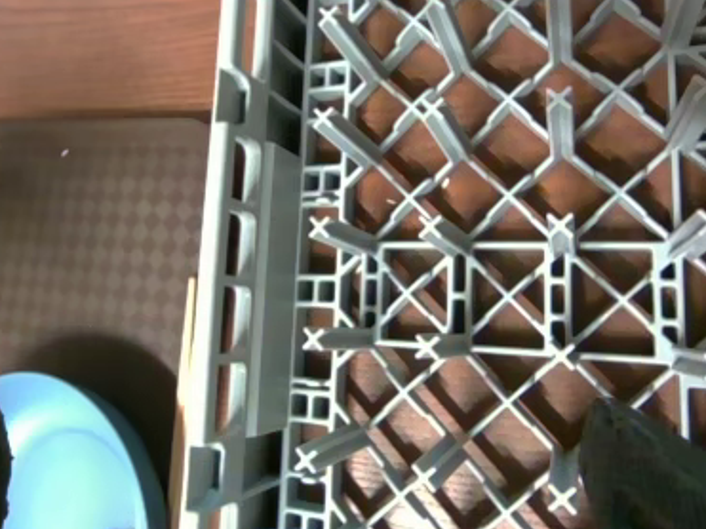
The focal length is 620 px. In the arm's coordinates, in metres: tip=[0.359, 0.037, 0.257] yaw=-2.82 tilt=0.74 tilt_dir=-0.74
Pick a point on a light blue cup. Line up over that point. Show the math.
Light blue cup: at (84, 495)
Where the gripper would land: (497, 384)
Offset right in the picture: about -0.276 m
Offset up in the picture: about -0.082 m
Picture right, in the arm's axes = (cos(yaw), sin(yaw)) = (cos(-2.82), sin(-2.82)) = (-0.949, -0.316)
Picture up, in the arm's axes = (-sin(yaw), cos(yaw)) = (0.316, -0.949)
Move = offset right * picture right + offset up * picture up = -0.276 * (-0.949, -0.316) + (-0.082) * (0.316, -0.949) = (0.236, 0.165) m
New position = tip + move = (0.359, 0.037) + (0.236, 0.165) = (0.595, 0.202) m
Length of the move = sqrt(0.236^2 + 0.165^2) = 0.288 m
Lined up before moving (within 0.02 m)? 0.288 >= 0.02, so no
